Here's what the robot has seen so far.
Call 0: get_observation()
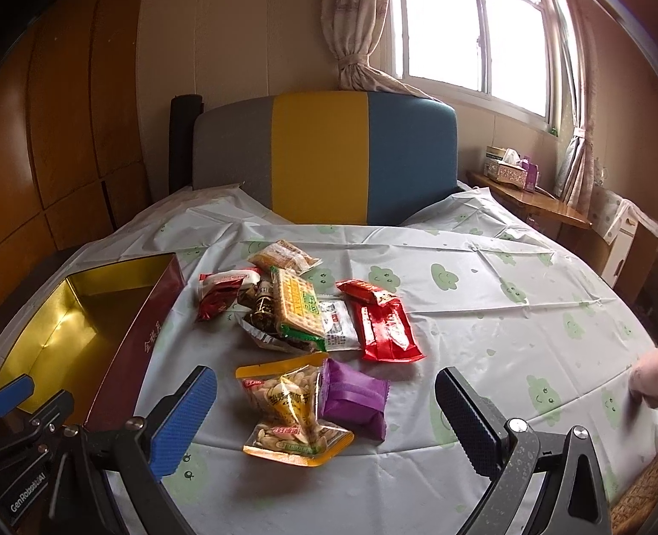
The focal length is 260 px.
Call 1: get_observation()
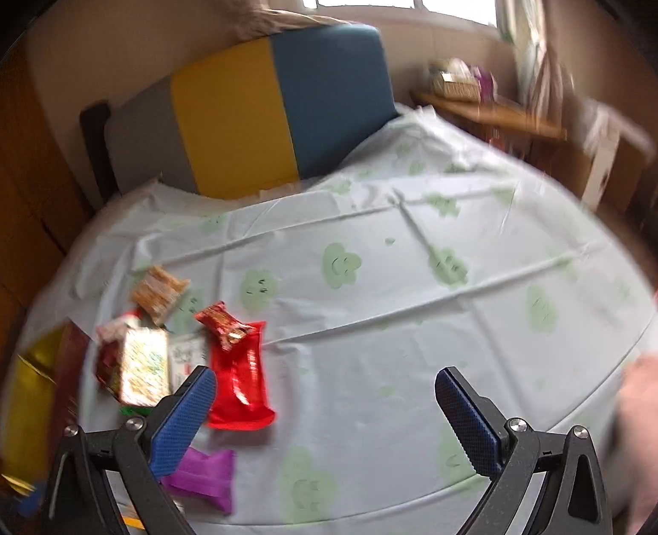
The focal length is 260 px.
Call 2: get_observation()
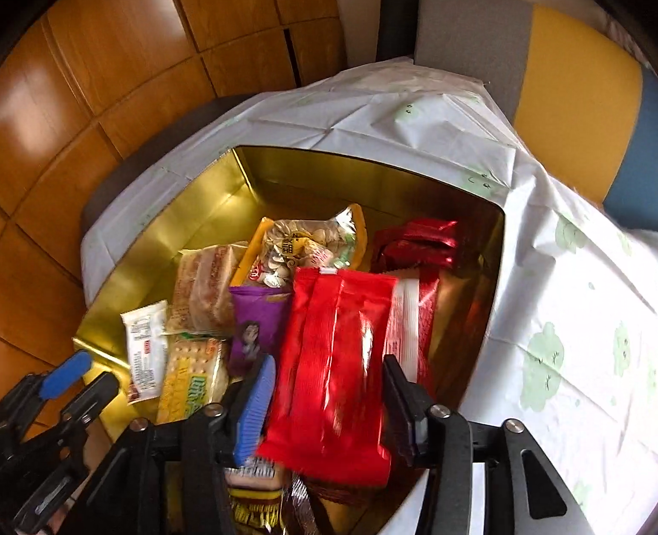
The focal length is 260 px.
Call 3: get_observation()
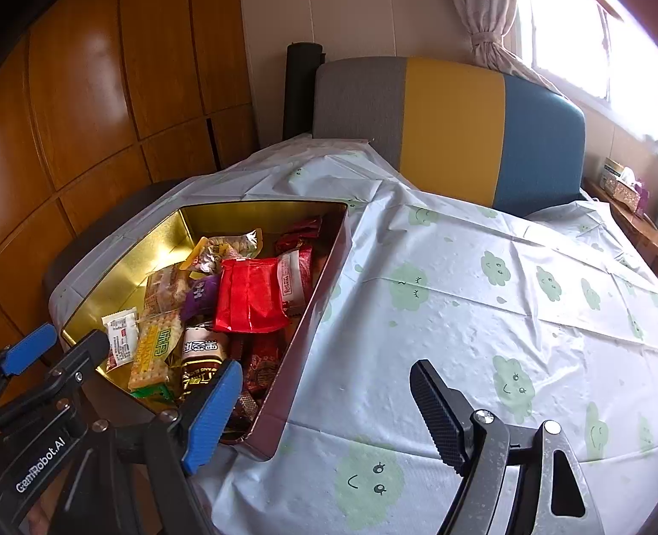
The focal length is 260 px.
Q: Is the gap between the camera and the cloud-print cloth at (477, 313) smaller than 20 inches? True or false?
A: true
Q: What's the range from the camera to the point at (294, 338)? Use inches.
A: About 6.2 inches from the camera.
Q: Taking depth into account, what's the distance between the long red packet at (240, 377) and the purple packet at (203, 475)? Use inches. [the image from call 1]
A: Roughly 3.7 inches in a straight line.
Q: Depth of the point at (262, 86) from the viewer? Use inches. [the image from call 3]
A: It's roughly 47.4 inches from the lens.
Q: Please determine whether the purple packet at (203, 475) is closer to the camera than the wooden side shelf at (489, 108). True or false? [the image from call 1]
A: true
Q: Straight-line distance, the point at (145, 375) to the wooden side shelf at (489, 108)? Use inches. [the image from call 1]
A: Approximately 47.5 inches.
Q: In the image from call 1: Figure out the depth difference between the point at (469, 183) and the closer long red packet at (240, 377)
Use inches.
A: Around 7.3 inches deeper.
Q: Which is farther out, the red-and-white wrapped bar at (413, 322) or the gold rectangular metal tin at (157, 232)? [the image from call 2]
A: That's the gold rectangular metal tin.
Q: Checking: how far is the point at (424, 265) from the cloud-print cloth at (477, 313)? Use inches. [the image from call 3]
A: roughly 3.3 inches
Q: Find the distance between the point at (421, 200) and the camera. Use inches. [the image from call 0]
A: I'd estimate 38.3 inches.
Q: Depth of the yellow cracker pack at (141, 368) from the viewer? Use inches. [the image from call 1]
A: That's 7.2 inches.
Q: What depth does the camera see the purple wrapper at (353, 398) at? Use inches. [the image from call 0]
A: About 6.8 inches from the camera.
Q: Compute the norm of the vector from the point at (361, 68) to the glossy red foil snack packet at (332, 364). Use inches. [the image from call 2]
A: Close to 30.4 inches.
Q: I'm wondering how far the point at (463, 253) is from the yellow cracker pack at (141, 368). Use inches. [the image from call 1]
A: They're about 14.4 inches apart.
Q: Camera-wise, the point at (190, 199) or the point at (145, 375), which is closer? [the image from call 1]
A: That's the point at (145, 375).
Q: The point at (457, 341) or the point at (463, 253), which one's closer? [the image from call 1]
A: That would be the point at (457, 341).
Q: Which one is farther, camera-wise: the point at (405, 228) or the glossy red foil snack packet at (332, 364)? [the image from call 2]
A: I'd go with the point at (405, 228).
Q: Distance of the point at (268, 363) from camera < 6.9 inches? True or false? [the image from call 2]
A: true
